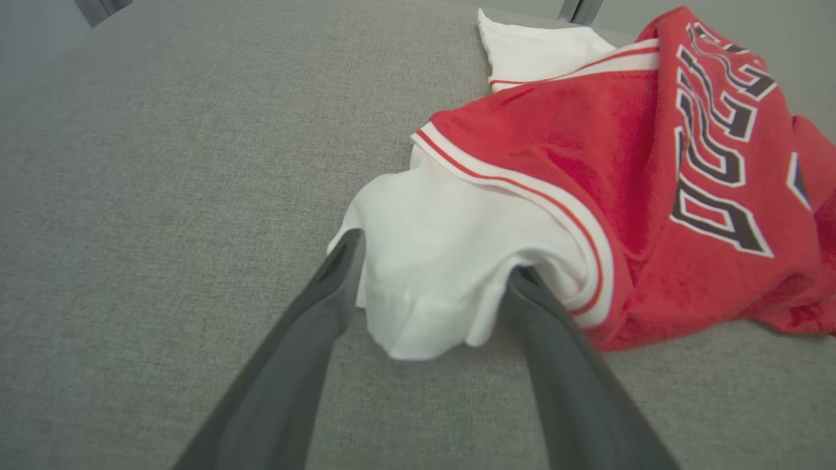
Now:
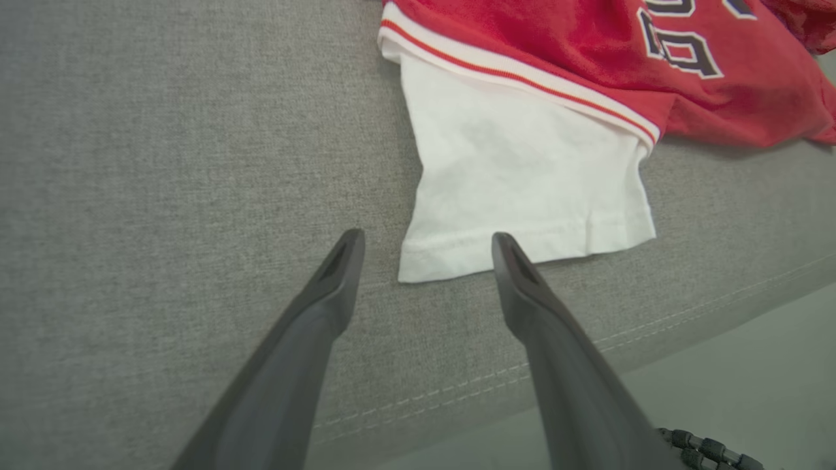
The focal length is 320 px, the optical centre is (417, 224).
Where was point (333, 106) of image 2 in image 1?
hidden
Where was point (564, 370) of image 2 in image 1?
on the gripper
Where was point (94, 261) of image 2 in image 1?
[338, 413]
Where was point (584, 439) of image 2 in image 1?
on the gripper
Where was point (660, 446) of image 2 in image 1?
on the gripper
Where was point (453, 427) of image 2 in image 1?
out of view
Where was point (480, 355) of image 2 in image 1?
out of view
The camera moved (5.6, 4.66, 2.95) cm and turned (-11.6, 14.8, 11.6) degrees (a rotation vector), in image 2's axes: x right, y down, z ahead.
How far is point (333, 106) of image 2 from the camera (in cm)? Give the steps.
In image 1: hidden, so can't triangulate
Depth ≈ 14.0 cm
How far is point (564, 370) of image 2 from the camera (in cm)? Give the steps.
In image 1: it moves with the camera, so can't triangulate
Depth ≈ 6.2 cm
